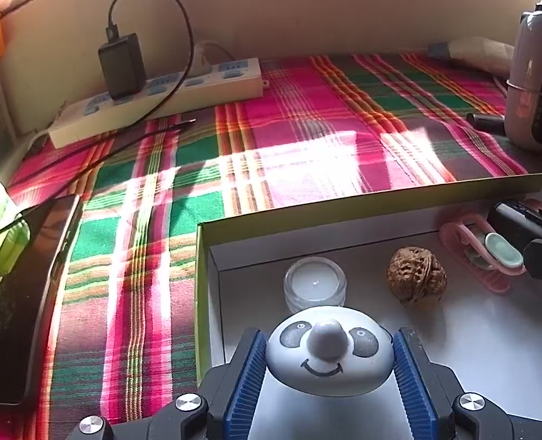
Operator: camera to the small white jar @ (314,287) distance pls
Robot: 14.0 cm.
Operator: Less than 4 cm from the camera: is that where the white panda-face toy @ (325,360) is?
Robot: No.
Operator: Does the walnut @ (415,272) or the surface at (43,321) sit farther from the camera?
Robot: The surface at (43,321).
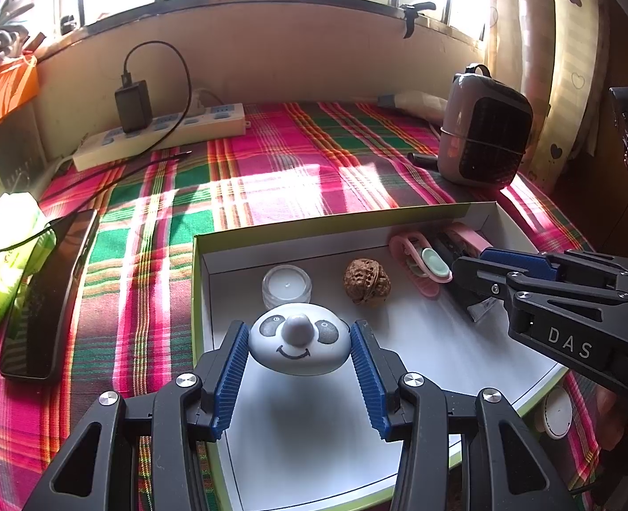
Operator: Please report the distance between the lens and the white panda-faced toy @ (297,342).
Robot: 10.5 cm.
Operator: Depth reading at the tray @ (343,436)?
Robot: 10.9 cm.
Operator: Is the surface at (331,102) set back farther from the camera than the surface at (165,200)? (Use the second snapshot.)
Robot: Yes.
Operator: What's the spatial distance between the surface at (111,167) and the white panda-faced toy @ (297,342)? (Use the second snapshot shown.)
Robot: 33.1 cm.
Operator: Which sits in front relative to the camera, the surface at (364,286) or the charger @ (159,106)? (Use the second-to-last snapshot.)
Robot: The surface at (364,286).
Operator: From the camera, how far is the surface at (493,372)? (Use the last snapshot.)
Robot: 13.4 cm.
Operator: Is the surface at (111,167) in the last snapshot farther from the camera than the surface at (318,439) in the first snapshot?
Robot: Yes.
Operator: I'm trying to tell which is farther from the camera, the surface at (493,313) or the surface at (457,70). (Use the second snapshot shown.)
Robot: The surface at (457,70).
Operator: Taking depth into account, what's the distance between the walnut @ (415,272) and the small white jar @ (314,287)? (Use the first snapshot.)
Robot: 4.4 cm.
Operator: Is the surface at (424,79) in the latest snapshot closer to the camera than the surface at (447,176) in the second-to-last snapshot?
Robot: No.
